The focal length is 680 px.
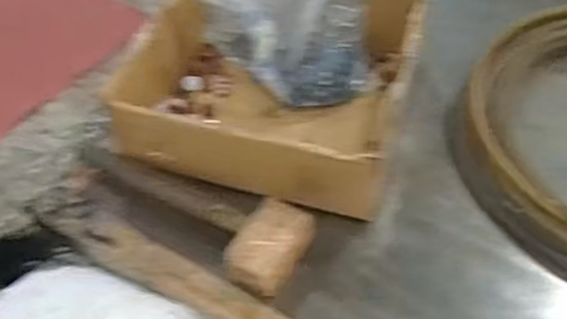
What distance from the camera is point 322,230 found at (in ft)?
2.459

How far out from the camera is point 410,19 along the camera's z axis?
791mm

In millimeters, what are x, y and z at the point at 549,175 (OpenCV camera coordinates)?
(301, 19, 756)

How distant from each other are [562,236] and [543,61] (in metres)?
0.272

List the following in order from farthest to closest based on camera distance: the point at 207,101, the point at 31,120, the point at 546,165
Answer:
the point at 31,120 → the point at 207,101 → the point at 546,165

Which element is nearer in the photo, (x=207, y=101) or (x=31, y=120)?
(x=207, y=101)

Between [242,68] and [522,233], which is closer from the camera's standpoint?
[522,233]

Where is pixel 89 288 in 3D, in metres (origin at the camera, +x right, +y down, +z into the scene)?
(-0.199, 0.132, 0.710)

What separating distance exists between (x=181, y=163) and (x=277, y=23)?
0.659ft

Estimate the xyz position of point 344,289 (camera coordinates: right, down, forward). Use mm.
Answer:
(63, 133, 700)

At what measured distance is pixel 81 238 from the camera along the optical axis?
0.779 meters

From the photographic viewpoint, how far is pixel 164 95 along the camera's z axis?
0.875 m

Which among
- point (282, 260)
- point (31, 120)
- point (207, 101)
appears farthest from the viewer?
point (31, 120)

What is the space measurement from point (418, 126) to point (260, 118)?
20.2 cm

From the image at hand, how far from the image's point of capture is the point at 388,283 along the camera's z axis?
701 mm

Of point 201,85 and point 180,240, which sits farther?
point 201,85

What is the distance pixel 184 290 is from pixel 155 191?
0.120 metres

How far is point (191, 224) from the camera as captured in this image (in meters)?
0.752

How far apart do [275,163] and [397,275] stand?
179 mm

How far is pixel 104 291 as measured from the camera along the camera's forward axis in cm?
70.3

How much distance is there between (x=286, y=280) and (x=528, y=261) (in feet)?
0.813

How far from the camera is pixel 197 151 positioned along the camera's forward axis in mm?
746

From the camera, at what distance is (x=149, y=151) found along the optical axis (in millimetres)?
755
